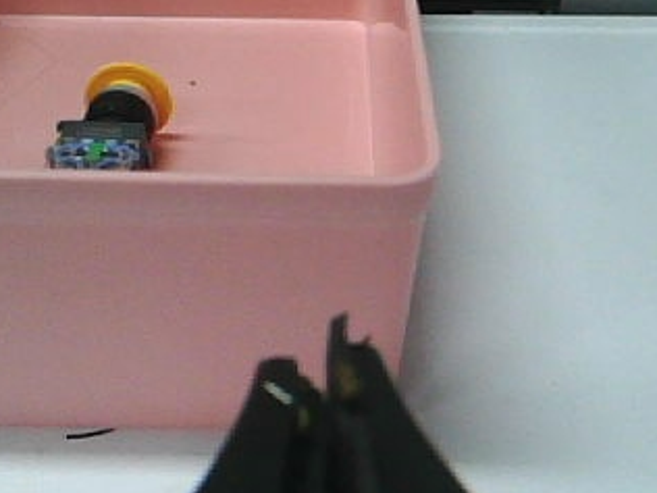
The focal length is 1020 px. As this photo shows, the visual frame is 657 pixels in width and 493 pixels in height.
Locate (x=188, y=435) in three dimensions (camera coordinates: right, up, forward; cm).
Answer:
(-4.4, -5.9, 32.8)

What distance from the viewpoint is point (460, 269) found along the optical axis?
39.6 centimetres

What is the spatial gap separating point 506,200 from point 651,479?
146 millimetres

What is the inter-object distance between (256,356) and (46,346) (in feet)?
0.20

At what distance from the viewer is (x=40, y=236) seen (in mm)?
275

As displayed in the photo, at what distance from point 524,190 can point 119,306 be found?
0.21 meters

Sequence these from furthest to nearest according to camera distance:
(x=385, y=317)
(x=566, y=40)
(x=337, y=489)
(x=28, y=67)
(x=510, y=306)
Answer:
1. (x=566, y=40)
2. (x=28, y=67)
3. (x=510, y=306)
4. (x=385, y=317)
5. (x=337, y=489)

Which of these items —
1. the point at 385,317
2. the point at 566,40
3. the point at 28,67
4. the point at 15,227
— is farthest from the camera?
the point at 566,40

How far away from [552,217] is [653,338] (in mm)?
74

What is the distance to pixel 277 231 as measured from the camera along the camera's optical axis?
273mm

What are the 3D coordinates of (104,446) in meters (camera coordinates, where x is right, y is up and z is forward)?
(-0.069, -0.061, 0.324)

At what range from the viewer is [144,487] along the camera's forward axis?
31.3 centimetres

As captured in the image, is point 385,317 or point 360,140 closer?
point 385,317

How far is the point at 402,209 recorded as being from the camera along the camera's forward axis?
267 mm

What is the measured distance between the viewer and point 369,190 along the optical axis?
26.2 centimetres

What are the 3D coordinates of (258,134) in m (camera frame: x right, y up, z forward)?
(-0.032, 0.052, 0.469)

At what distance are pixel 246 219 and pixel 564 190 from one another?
8.32 inches

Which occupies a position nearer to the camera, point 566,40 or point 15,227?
point 15,227

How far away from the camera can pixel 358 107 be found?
49.1 cm

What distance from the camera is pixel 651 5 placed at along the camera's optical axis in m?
0.58

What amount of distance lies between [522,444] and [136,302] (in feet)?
0.42

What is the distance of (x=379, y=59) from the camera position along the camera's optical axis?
451 millimetres
